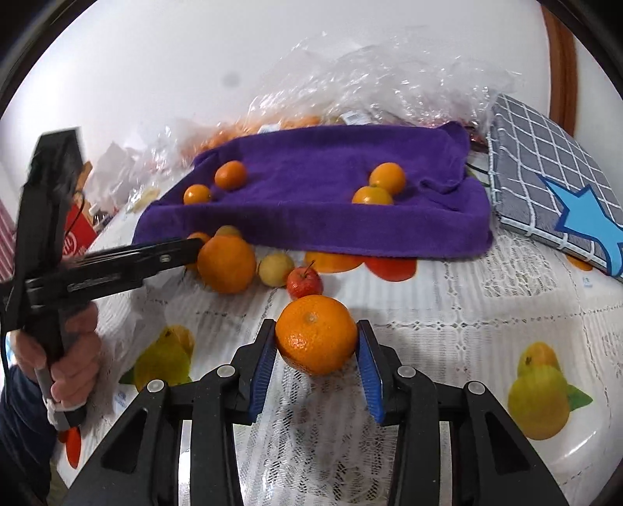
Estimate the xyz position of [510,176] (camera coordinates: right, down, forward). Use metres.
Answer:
(0.217, -0.099, 0.187)

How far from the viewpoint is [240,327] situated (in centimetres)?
14.9

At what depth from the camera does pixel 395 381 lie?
7.3 centimetres

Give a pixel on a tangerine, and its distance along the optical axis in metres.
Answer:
(316, 334), 0.099 metres

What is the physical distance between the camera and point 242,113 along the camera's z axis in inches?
17.62

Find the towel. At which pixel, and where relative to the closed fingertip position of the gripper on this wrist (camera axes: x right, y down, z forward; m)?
(331, 186), offset (0.015, -0.118, 0.110)

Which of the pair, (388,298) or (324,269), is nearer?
(388,298)

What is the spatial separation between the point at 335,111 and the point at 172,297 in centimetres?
36.3

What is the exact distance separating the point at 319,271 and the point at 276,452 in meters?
0.122

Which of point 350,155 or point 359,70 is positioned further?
point 359,70

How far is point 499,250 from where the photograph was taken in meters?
0.153

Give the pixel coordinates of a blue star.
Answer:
[555,187]

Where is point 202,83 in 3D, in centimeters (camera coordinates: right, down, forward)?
(-27.2, -43.3, 40.1)

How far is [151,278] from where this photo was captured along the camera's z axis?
7.83 inches

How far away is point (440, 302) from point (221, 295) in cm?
15.5

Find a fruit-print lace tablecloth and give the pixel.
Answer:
(467, 311)

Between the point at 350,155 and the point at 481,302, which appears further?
the point at 350,155

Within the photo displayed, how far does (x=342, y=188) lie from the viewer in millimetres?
233

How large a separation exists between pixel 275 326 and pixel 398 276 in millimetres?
91

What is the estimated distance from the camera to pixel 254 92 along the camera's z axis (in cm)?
38.0

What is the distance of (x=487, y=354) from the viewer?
10.5 centimetres
